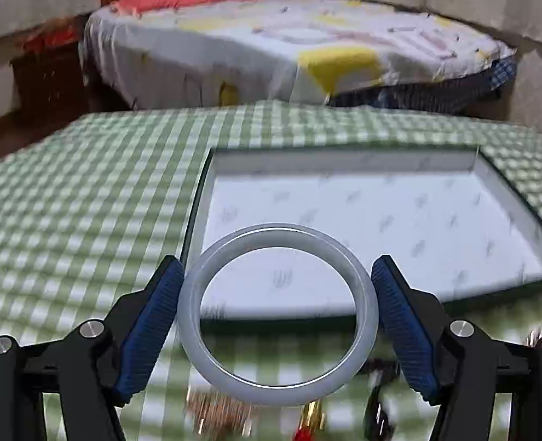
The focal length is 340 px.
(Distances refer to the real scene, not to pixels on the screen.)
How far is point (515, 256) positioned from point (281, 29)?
772 millimetres

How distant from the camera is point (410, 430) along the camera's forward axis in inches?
6.45

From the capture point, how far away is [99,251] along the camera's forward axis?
11.14 inches

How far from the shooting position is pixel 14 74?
4.588 ft

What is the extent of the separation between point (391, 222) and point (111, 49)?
5.370 ft

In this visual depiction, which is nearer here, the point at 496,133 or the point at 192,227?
the point at 192,227

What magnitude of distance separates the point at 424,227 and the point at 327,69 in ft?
1.30

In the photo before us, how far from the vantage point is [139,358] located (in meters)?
0.07

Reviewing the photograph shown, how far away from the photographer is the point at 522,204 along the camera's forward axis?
0.28m

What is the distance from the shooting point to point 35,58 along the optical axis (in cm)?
143.6

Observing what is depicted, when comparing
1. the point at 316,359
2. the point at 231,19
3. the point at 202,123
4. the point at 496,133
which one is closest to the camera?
the point at 316,359

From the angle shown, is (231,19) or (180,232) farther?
(231,19)

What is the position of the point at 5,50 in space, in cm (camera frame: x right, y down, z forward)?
(-176.9, -102.9, 148.3)

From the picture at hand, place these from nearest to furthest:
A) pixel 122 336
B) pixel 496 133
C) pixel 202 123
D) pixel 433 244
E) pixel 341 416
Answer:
1. pixel 122 336
2. pixel 341 416
3. pixel 433 244
4. pixel 202 123
5. pixel 496 133

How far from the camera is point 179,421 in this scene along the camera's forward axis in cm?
17.5

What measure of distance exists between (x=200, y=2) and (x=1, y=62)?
4.668 ft

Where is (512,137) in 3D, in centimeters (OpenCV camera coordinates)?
(45.3, -14.1, 50.0)

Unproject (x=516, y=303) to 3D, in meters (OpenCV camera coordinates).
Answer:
(0.205, 0.078, 0.224)

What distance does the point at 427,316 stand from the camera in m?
0.08

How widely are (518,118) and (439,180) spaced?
156.0 centimetres

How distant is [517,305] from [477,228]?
0.10m

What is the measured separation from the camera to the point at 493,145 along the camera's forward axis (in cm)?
42.7
